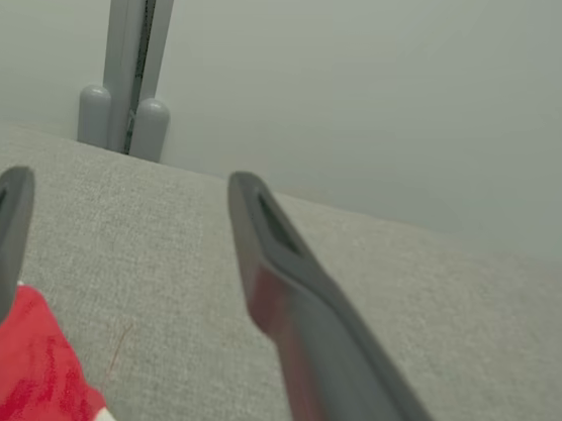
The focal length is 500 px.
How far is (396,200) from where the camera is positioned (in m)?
0.634

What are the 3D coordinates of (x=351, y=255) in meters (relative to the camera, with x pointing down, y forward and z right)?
(0.024, 0.291, 0.036)

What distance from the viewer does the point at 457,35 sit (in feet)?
1.636

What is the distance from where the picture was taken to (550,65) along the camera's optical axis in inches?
20.46

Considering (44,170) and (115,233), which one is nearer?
(115,233)

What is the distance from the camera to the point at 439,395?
23.6cm

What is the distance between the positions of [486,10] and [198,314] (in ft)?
1.335

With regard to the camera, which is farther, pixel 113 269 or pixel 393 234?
pixel 393 234

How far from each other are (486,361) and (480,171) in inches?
14.82

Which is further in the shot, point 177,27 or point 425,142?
point 425,142

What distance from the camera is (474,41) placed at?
0.503 m

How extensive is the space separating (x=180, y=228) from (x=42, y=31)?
36.5 centimetres

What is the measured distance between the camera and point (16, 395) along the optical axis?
0.149 m

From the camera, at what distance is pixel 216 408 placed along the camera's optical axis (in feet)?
0.625

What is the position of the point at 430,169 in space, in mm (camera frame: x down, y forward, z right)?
(-47, 602, 157)

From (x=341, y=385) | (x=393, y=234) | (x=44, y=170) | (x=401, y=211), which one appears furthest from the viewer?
(x=401, y=211)

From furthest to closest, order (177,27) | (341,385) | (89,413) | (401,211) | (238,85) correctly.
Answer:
(401,211)
(238,85)
(177,27)
(89,413)
(341,385)

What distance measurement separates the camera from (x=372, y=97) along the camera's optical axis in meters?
0.541

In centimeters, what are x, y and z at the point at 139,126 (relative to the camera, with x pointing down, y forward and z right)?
(-9.8, 55.8, -16.1)

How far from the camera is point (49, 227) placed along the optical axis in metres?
0.224

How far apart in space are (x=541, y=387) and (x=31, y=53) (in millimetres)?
520

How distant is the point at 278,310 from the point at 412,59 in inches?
18.69

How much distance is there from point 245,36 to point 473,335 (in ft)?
1.128
